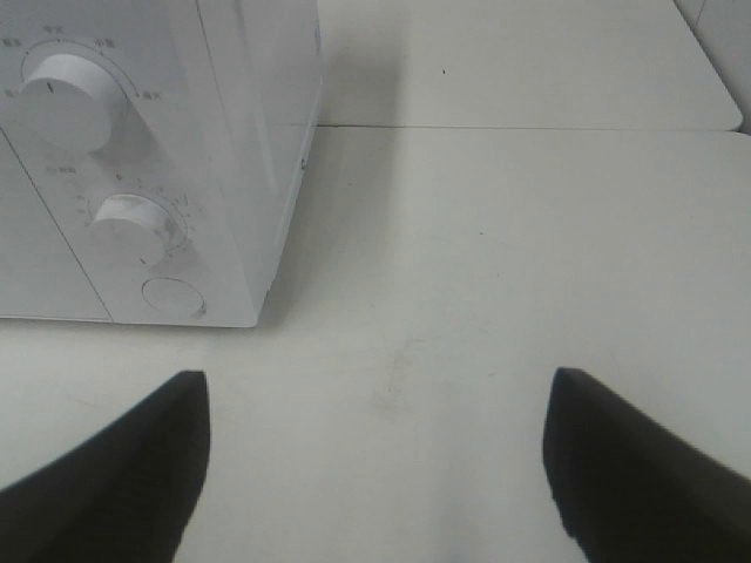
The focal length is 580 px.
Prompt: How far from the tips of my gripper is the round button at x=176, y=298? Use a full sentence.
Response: Measured at the fingertips, my distance to the round button at x=176, y=298 is 25.9 cm.

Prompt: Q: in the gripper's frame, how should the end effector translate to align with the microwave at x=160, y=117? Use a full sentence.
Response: Depth aside, aligning with the microwave needs a move of 9.1 cm to the left and 3.8 cm up.

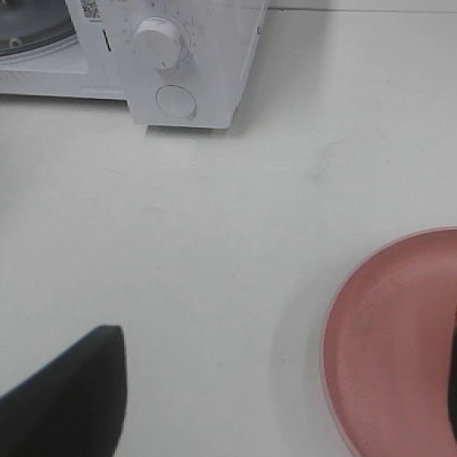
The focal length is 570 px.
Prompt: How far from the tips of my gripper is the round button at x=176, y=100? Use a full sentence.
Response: Measured at the fingertips, my distance to the round button at x=176, y=100 is 42.5 cm.

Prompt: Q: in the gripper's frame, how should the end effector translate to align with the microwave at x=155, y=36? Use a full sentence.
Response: Depth aside, aligning with the microwave needs a move of 9.6 cm to the left and 4.3 cm up.

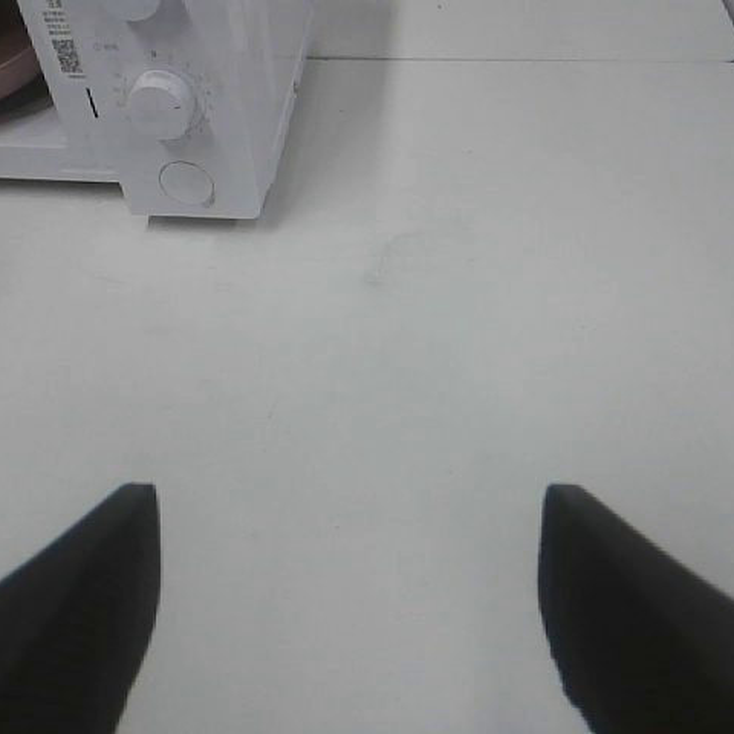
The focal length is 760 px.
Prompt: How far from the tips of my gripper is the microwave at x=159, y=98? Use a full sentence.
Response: Measured at the fingertips, my distance to the microwave is 38.2 cm.

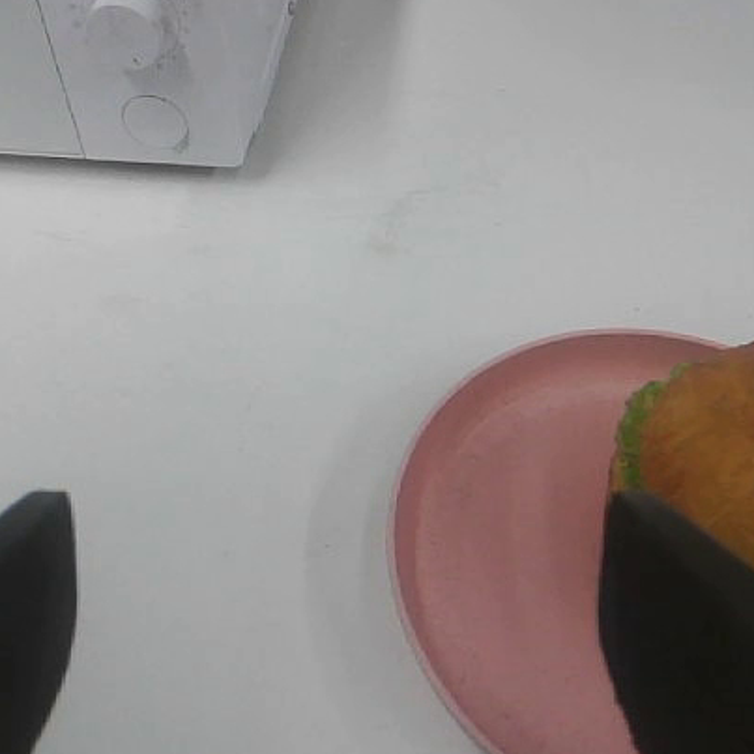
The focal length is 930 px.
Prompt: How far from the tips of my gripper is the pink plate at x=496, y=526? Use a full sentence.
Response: Measured at the fingertips, my distance to the pink plate at x=496, y=526 is 27.1 cm.

